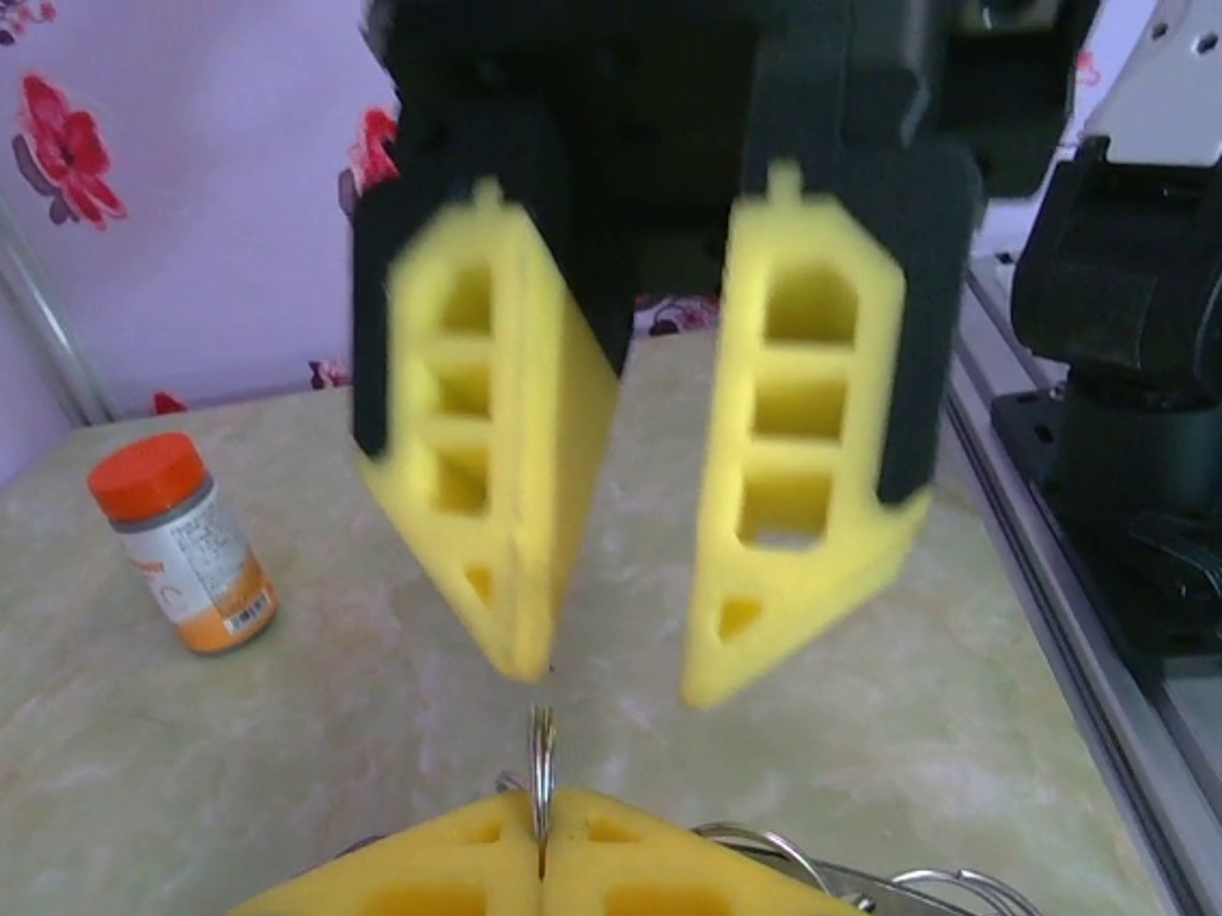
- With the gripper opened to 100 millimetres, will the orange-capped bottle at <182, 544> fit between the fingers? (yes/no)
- yes
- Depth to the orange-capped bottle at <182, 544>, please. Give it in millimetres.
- approx. 407 millimetres
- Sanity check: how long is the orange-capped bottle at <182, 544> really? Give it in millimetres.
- approx. 115 millimetres
